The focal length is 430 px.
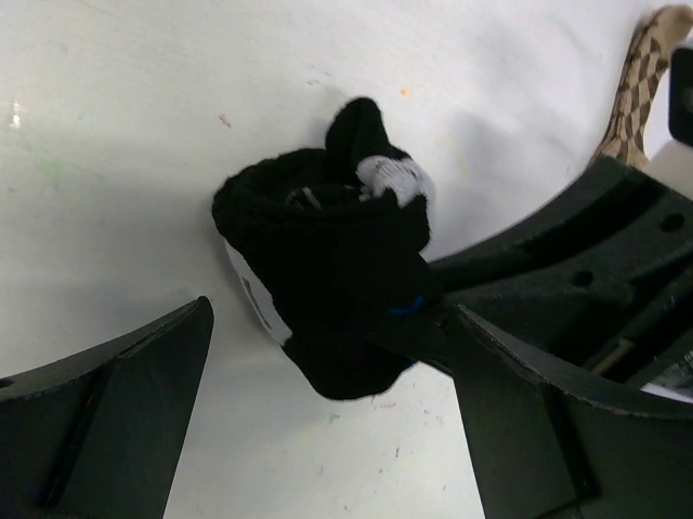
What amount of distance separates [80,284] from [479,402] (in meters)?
0.138

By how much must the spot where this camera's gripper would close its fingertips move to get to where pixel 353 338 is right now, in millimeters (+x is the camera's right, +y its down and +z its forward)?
(9, 11, 12)

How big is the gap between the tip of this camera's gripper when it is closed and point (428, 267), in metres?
0.043

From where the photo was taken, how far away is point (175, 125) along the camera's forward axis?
0.162 metres

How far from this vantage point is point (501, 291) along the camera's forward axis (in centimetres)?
15.6

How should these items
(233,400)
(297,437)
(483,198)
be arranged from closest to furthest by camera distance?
(233,400) → (297,437) → (483,198)

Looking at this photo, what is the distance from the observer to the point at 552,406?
7.6 cm

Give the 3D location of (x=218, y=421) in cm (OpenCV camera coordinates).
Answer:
(-5.7, 7.2, 19.1)

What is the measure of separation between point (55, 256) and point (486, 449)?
14.9 cm

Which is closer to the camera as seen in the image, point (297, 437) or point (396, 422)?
point (297, 437)

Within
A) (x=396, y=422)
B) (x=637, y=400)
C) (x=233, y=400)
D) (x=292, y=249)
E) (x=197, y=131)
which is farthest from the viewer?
(x=396, y=422)

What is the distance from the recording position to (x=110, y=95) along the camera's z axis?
5.77 inches

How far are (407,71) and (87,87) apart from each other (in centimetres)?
15.9

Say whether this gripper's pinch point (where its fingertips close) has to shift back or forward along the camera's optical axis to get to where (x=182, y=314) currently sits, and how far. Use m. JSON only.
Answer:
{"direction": "back", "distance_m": 0.022}

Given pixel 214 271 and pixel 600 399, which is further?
pixel 214 271

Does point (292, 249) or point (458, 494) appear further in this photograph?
point (458, 494)

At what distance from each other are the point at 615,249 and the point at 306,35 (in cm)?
15.6

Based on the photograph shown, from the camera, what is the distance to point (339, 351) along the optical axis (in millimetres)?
163

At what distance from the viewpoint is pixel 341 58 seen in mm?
205

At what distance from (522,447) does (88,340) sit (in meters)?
0.146

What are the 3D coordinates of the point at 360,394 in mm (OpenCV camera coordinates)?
(6, 55, 176)

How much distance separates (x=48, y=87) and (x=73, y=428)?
0.117 m

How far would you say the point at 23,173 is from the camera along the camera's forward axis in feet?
0.441

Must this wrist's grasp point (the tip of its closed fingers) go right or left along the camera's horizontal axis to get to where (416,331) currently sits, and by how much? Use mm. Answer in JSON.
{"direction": "right", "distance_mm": 34}

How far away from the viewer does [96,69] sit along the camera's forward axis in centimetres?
14.3

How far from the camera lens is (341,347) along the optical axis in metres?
0.162

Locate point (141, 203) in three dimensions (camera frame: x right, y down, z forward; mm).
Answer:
(-76, -22, 158)
